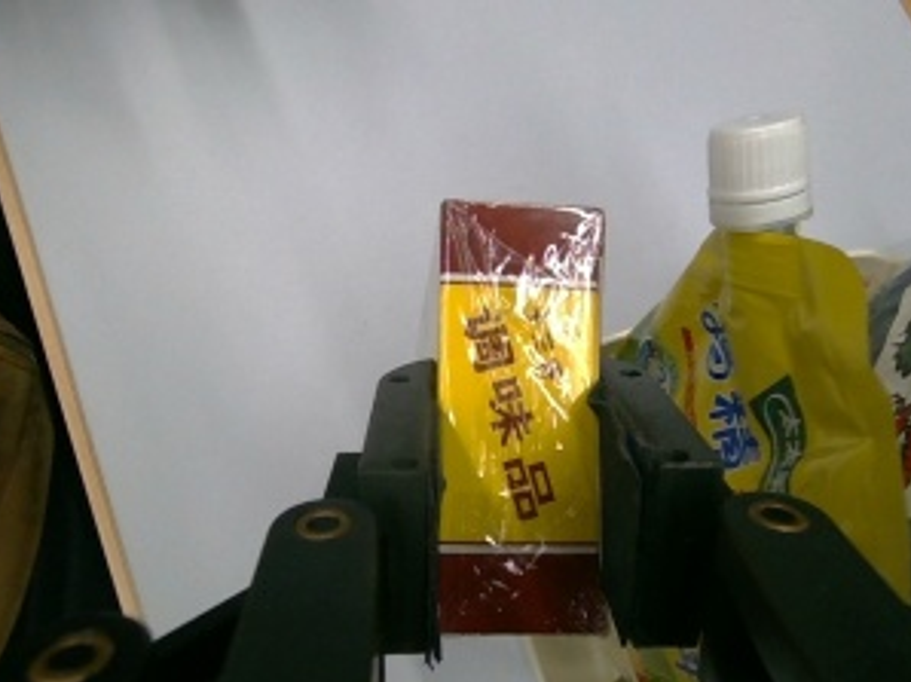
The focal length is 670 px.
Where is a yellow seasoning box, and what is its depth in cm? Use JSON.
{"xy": [521, 252], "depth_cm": 10.4}
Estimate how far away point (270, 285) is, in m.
0.34
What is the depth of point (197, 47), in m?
0.36
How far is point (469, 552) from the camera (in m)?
0.10
